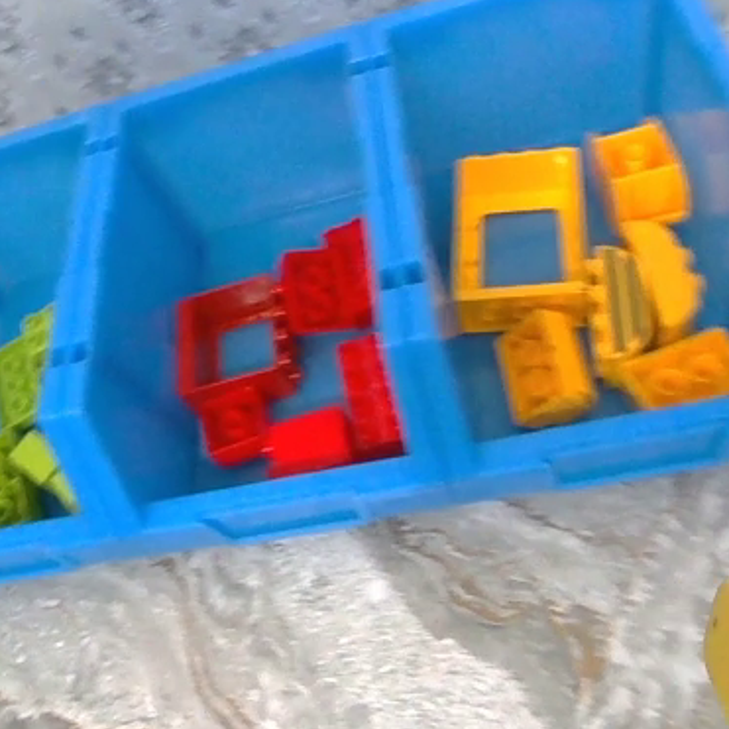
What depth does the camera see the red block @ [309, 441] at?
The red block @ [309, 441] appears at a camera distance of 0.371 meters.
